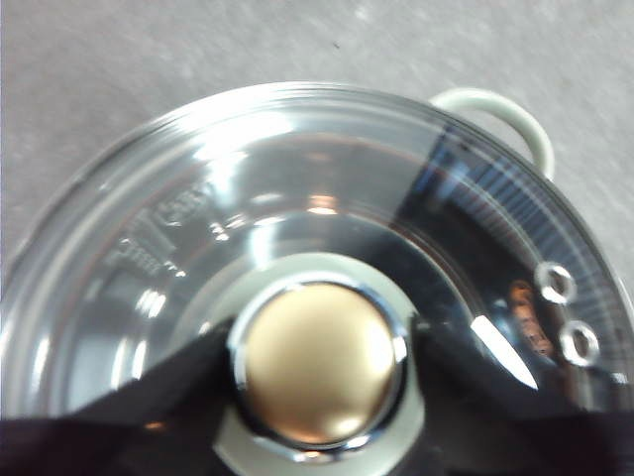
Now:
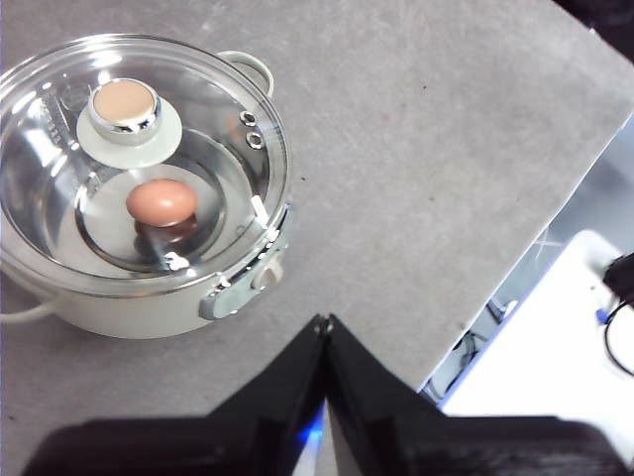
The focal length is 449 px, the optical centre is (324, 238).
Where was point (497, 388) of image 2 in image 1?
out of view
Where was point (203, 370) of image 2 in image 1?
out of view
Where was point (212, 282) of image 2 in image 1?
out of view
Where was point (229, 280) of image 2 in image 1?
out of view
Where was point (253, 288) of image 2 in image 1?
out of view
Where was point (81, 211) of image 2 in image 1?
hidden
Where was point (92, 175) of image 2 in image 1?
hidden
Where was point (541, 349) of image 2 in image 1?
out of view
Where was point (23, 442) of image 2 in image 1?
out of view
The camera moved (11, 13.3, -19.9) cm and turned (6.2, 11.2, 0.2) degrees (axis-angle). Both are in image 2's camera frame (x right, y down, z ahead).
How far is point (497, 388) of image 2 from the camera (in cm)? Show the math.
Match in image 1: out of view, so can't triangulate
Depth ~ 50.5 cm
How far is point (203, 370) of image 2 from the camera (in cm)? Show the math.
Match in image 1: out of view, so can't triangulate
Depth ~ 42.2 cm
